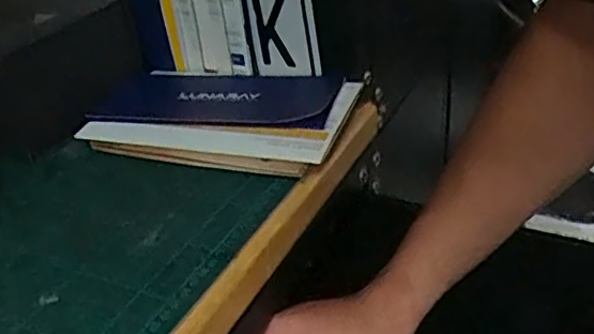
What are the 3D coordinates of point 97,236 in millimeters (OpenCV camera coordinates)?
(-134, 46, 412)

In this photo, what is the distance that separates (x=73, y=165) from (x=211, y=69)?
174 millimetres

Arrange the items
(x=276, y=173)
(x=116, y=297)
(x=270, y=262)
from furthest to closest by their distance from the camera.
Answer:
(x=276, y=173) > (x=270, y=262) > (x=116, y=297)

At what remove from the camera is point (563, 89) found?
0.418 meters

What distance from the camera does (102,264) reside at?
0.390 metres

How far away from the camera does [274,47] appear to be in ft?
1.871

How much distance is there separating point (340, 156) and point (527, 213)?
0.480 feet

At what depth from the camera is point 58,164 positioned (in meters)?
0.490

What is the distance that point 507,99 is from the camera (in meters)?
0.426

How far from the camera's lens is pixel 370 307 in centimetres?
43.0

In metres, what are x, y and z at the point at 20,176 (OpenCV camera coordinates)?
(-0.214, 0.007, 0.473)

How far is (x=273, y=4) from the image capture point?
21.45 inches

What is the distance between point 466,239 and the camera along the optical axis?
436 mm

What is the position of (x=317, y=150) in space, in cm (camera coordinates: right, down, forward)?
(1.5, -1.2, 46.6)

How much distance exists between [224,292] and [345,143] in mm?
189

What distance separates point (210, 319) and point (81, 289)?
82 mm

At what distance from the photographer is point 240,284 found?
0.385 meters

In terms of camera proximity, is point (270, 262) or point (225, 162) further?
point (225, 162)

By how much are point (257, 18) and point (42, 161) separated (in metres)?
0.222

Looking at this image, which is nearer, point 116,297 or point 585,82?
point 116,297

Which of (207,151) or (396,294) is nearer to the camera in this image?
(396,294)

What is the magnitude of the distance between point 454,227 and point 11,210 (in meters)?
0.311

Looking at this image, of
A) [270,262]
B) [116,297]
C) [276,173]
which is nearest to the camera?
[116,297]
